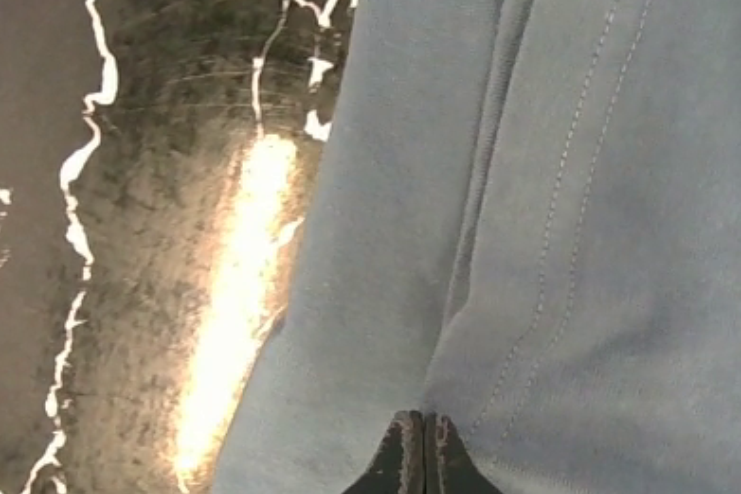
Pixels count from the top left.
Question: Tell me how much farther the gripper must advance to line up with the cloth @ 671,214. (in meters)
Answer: The cloth @ 671,214: 0.027 meters.

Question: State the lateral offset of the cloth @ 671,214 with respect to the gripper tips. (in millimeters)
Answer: 48 millimeters to the right to line up with the cloth @ 671,214.

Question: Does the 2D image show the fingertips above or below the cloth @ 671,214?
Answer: In the 2D image, the fingertips are below the cloth @ 671,214.

